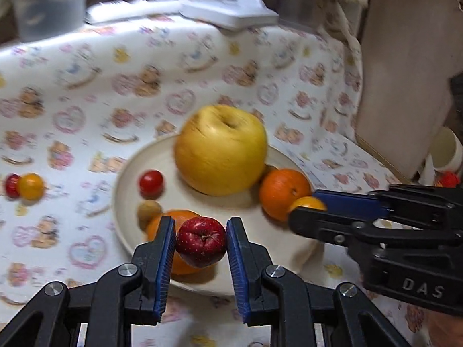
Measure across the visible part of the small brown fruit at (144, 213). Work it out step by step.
True span ≈ 2.3 cm
Opposite edges: (137, 220), (157, 203)
Apparent span = √((157 - 137)² + (220 - 203)²) = 26 px
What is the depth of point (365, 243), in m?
0.094
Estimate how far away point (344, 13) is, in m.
0.325
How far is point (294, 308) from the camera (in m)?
0.059
